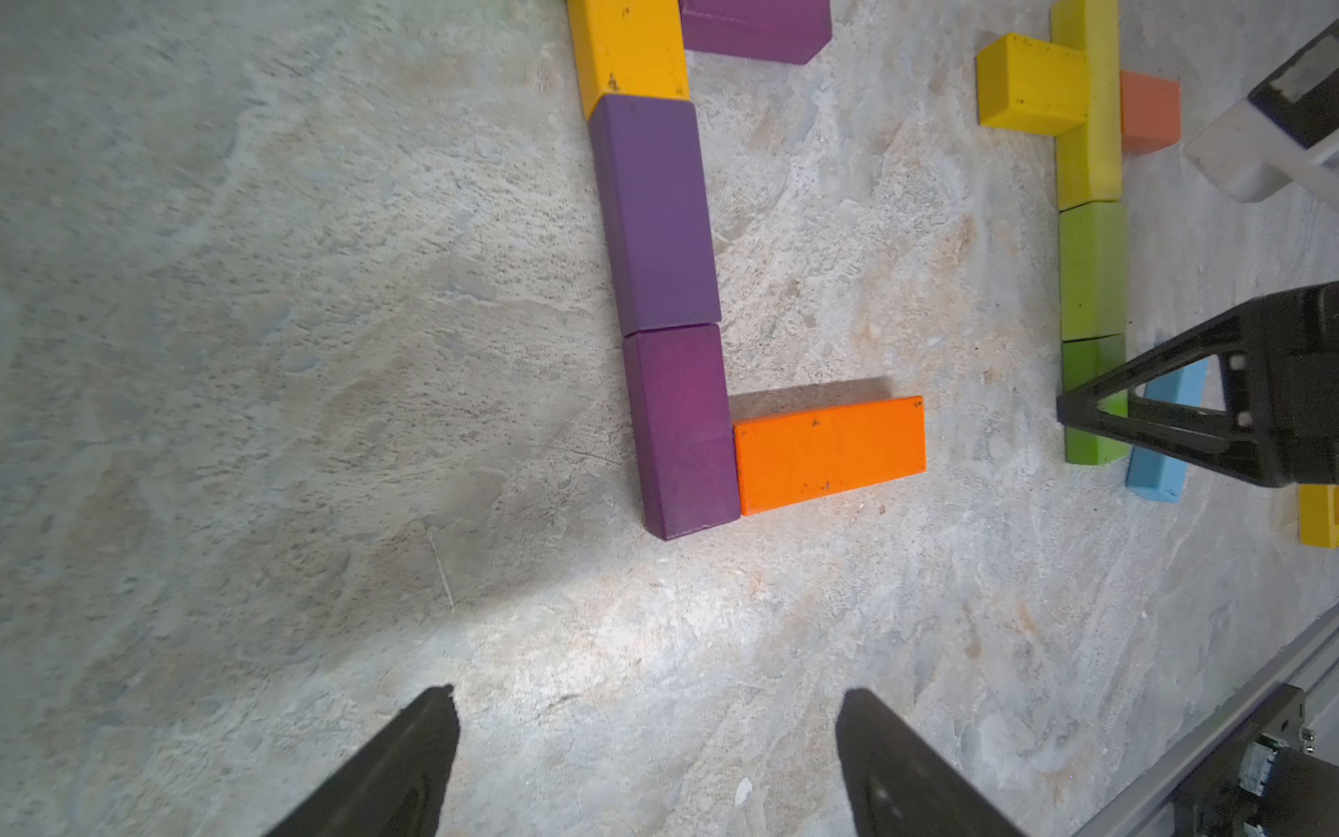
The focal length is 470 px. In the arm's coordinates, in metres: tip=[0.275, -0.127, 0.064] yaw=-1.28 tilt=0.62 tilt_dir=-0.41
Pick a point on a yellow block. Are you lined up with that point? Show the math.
Yellow block: pixel (625, 33)
Spot straight below the gripper: (581, 616)
Gap right in the picture ≈ 0.007 m
Gap up in the picture ≈ 0.152 m
Picture right, in the arm's axes = (cos(yaw), sin(yaw)) = (cos(-1.28), sin(-1.28)) = (0.287, -0.958)
Picture up, in the arm's axes = (-sin(yaw), cos(yaw)) = (0.958, 0.287)
Move = gap right × picture right + gap up × picture up = 0.007 × (0.287, -0.958) + 0.152 × (0.958, 0.287) = (0.148, 0.037) m
New position = tip + move = (0.275, -0.127) + (0.148, 0.037) = (0.423, -0.090) m
Distance to move = √(0.148² + 0.037²) = 0.153 m
Lined up (within 0.02 m)? 0.153 ≥ 0.02, so no
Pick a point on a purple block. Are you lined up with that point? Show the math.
Purple block: pixel (671, 361)
Spot straight below the gripper: (581, 616)
Gap right in the picture ≈ 0.023 m
Gap up in the picture ≈ 0.070 m
Picture right, in the arm's axes = (cos(yaw), sin(yaw)) = (cos(-1.28), sin(-1.28)) = (0.287, -0.958)
Picture up, in the arm's axes = (-sin(yaw), cos(yaw)) = (0.958, 0.287)
Move = gap right × picture right + gap up × picture up = 0.023 × (0.287, -0.958) + 0.070 × (0.958, 0.287) = (0.074, -0.002) m
New position = tip + move = (0.275, -0.127) + (0.074, -0.002) = (0.349, -0.129) m
Distance to move = √(0.074² + (-0.002)²) = 0.074 m
Lined up (within 0.02 m)? 0.074 ≥ 0.02, so no
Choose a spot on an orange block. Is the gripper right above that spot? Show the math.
Orange block: pixel (806, 455)
Spot straight below the gripper: (581, 616)
Gap right in the picture ≈ 0.074 m
Gap up in the picture ≈ 0.044 m
Picture right, in the arm's axes = (cos(yaw), sin(yaw)) = (cos(-1.28), sin(-1.28)) = (0.287, -0.958)
Picture up, in the arm's axes = (-sin(yaw), cos(yaw)) = (0.958, 0.287)
Move = gap right × picture right + gap up × picture up = 0.074 × (0.287, -0.958) + 0.044 × (0.958, 0.287) = (0.063, -0.058) m
New position = tip + move = (0.275, -0.127) + (0.063, -0.058) = (0.338, -0.185) m
Distance to move = √(0.063² + (-0.058)²) = 0.086 m
Lined up (within 0.02 m)? 0.086 ≥ 0.02, so no
